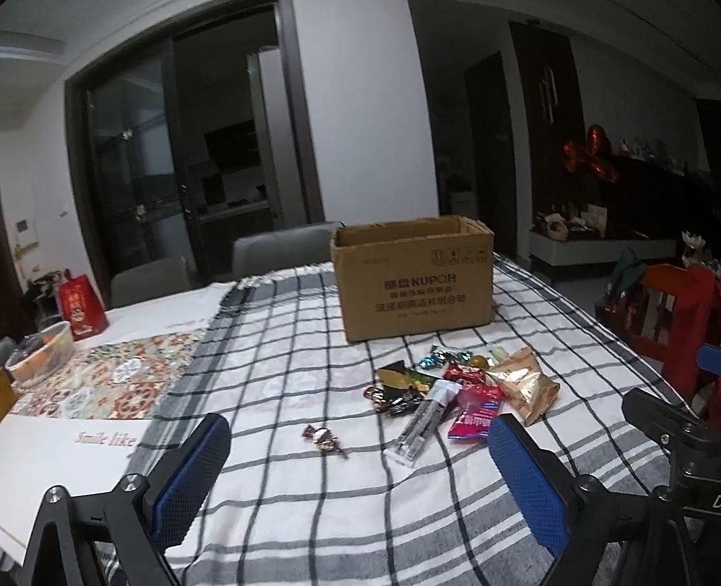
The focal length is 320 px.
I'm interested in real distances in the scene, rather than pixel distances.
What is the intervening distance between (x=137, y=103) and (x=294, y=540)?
7.129 ft

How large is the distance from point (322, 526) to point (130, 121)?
7.104 feet

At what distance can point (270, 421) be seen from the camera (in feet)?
1.131

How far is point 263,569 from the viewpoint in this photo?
0.174 m

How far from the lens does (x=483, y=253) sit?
1.413 ft

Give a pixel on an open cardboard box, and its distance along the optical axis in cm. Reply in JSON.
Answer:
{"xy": [413, 279], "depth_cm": 44.4}

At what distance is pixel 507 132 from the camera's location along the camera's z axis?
2518 millimetres

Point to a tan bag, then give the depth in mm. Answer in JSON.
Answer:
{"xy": [522, 383], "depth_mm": 300}

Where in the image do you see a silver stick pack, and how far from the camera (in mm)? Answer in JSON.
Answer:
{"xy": [423, 422], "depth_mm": 291}

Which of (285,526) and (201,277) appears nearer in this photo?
(285,526)

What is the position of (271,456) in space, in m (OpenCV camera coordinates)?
(-0.094, 0.169, 0.294)

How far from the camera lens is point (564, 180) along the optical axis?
2.243m

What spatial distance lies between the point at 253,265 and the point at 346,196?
0.795 m

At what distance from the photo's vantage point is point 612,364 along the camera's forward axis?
0.333 meters

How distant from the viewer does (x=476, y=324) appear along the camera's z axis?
0.478 m

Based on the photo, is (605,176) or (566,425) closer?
(566,425)

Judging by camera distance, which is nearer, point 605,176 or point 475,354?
point 475,354

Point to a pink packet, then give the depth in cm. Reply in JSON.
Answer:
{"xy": [475, 414], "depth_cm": 28.4}

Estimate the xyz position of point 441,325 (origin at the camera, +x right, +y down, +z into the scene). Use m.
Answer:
(0.123, 0.048, 0.476)

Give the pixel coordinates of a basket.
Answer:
(43, 352)

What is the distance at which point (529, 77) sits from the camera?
6.353ft

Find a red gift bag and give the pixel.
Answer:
(82, 305)

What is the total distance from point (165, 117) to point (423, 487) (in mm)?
2023
